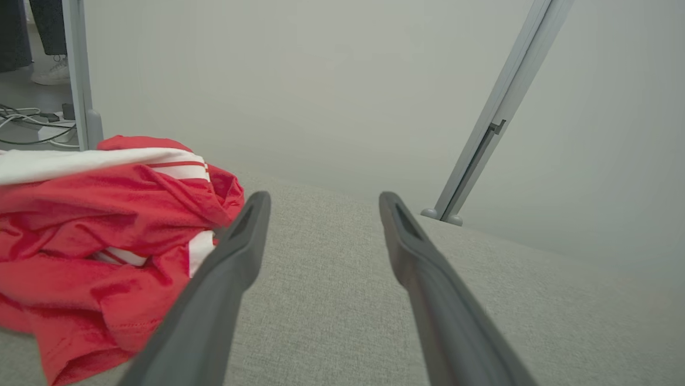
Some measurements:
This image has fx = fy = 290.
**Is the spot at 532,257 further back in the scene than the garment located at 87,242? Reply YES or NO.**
YES

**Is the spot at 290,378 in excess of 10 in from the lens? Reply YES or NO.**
NO

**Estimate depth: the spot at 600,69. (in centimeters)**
57.1 cm

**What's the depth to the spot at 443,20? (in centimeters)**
56.7 cm

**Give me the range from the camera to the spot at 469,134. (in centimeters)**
66.8 cm

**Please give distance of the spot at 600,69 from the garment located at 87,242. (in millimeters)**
852 mm

